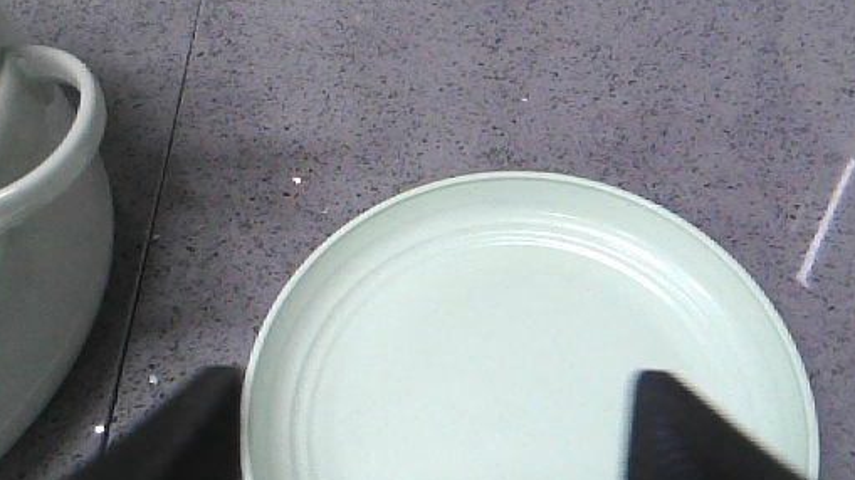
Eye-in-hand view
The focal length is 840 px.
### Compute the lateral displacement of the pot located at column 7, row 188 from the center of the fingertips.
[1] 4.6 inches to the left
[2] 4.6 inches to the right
1

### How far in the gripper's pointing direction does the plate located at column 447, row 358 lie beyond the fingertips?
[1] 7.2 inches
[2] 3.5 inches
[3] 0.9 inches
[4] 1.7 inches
1

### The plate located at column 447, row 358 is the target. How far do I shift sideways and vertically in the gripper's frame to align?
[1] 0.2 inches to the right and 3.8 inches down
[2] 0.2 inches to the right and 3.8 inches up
1

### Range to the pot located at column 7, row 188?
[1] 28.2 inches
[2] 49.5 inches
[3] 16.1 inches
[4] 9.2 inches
4

